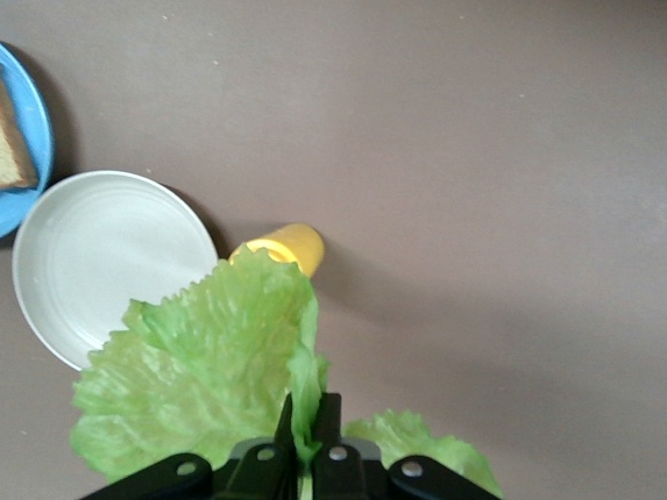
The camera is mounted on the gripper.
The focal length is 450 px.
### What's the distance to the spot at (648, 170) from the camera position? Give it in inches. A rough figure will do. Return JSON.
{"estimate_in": 15}

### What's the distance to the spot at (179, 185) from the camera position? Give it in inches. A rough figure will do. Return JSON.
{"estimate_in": 16}

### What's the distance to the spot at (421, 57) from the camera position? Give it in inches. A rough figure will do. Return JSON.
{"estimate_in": 15}

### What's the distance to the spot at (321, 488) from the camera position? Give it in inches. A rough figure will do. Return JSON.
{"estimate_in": 4}

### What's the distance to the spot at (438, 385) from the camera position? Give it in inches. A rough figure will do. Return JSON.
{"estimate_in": 16}

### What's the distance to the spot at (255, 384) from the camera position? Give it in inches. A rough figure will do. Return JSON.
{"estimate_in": 7}

